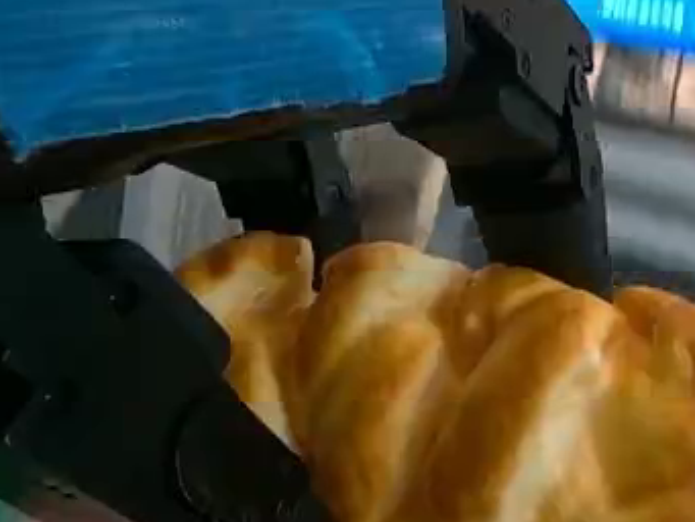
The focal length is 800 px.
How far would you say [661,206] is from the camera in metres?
1.08

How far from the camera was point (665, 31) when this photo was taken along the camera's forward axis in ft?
3.79

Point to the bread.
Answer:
(512, 431)

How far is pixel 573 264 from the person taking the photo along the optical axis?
0.437 feet

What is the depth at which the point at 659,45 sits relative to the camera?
1163 mm

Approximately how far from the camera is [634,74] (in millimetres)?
1295
